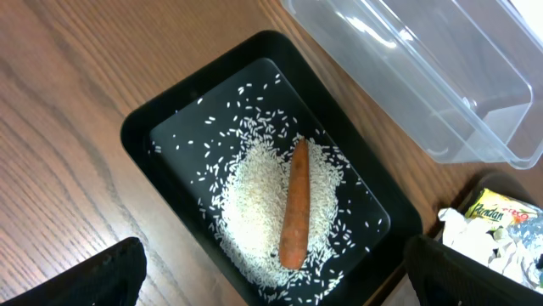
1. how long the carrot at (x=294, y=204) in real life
13.2 centimeters.
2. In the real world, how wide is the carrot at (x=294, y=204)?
2.4 centimeters.
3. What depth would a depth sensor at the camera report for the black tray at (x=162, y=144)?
27.2 centimeters.
